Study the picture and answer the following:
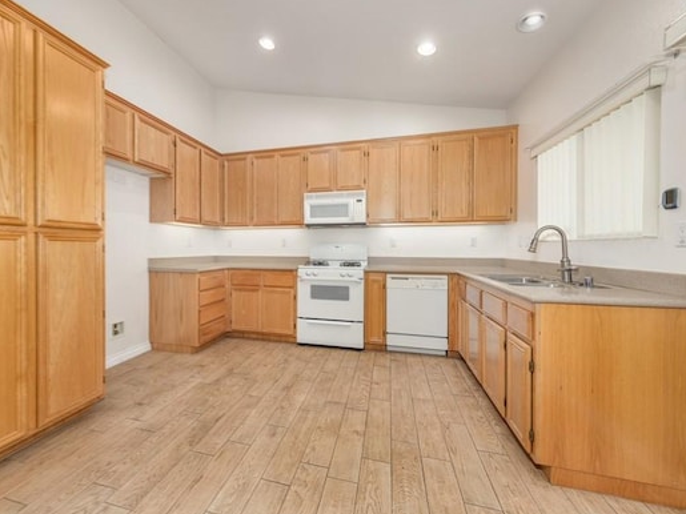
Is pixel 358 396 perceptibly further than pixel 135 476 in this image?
Yes

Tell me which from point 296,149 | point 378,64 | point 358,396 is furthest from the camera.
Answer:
point 296,149

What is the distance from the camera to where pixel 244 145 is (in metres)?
4.19

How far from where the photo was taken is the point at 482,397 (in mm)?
2492

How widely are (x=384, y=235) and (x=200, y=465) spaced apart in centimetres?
310

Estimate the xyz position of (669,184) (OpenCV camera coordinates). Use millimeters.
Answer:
(1560, -352, 1638)

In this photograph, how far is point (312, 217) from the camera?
12.6ft

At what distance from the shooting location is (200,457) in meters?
1.63

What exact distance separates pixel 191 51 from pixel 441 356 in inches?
170

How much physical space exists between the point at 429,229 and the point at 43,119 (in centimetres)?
365

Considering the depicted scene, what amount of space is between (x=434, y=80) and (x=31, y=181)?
3.38m

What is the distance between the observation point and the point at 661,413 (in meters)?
1.51

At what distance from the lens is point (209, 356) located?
3142 mm

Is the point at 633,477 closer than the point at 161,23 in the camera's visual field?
Yes

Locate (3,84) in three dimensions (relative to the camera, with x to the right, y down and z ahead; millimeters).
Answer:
(-1699, -861, 1389)

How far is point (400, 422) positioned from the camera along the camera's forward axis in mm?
2080

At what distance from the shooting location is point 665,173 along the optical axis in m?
1.66

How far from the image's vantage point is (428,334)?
3.37 metres

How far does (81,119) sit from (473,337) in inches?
130

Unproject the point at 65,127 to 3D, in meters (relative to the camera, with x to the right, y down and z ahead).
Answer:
(-1.66, -0.78, 1.70)

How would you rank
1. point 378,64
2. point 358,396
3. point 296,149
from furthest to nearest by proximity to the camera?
point 296,149
point 378,64
point 358,396

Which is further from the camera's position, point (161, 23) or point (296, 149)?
point (296, 149)

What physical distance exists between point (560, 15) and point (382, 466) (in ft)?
9.92
